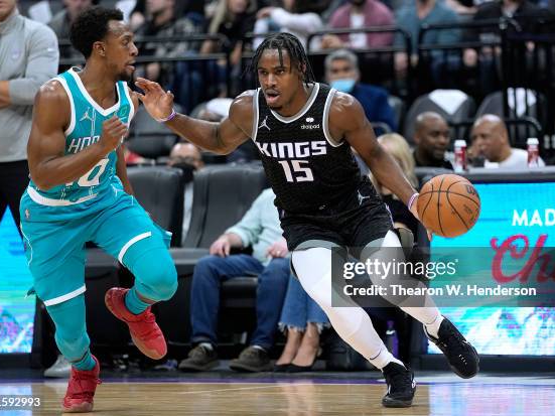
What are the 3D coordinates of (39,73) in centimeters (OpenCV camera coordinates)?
(-159, -90, 1556)

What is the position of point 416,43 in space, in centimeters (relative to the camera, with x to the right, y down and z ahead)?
(137, -162, 2293)

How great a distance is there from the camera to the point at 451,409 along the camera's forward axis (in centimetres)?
1133

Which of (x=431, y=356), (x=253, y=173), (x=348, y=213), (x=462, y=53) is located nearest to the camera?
(x=348, y=213)

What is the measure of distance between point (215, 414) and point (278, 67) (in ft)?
5.77

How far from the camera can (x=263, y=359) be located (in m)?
15.9

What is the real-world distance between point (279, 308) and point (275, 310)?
35 millimetres

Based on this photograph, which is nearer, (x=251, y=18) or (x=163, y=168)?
(x=163, y=168)

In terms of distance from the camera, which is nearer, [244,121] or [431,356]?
[244,121]

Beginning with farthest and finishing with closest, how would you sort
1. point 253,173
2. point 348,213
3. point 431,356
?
point 253,173
point 431,356
point 348,213

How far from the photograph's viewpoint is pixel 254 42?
23.4m

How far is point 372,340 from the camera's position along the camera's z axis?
1180 cm

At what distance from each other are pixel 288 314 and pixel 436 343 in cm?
395

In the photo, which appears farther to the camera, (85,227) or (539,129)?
(539,129)

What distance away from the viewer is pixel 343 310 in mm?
11623

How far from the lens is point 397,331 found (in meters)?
16.1

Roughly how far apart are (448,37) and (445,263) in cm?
761

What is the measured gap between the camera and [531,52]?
2128 centimetres

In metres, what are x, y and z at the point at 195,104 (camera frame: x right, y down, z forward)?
(-0.82, -1.04, 23.41)

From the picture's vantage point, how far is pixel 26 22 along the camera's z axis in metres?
15.7

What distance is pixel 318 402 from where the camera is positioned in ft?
40.4

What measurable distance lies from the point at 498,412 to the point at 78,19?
3.18 meters

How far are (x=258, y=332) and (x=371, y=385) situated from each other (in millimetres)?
2218
